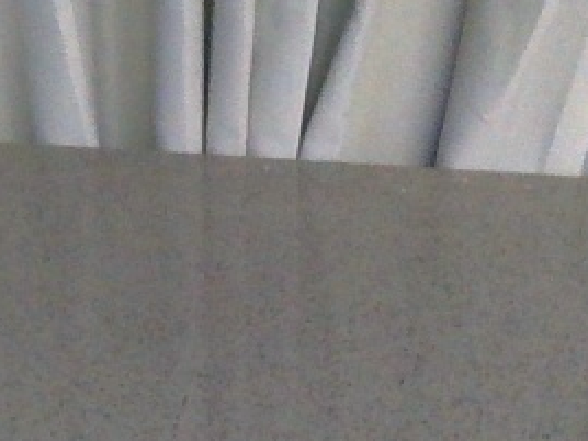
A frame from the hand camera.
Which one is closer to the lens, the spot at pixel column 64, row 431 or the spot at pixel column 165, row 31, in this image?
The spot at pixel column 64, row 431.
Compute the depth difference, the spot at pixel column 71, row 14 minus the spot at pixel column 161, row 398. Roughly is fine.
196 millimeters.
Relative to the spot at pixel column 334, row 334, how far back does the spot at pixel column 244, row 205 sit? Roughly is fine.
121 millimeters.
Is the spot at pixel column 172, row 161 less than 300 millimeters out from the lens? (Y/N)
N.
distance the spot at pixel column 165, row 31 and the spot at pixel column 161, row 398
Roughly is fine.
301 millimeters.
Tell me how far it is between the spot at pixel column 71, row 14 and the spot at pixel column 172, row 161. Roughly is fine.
133 millimeters.
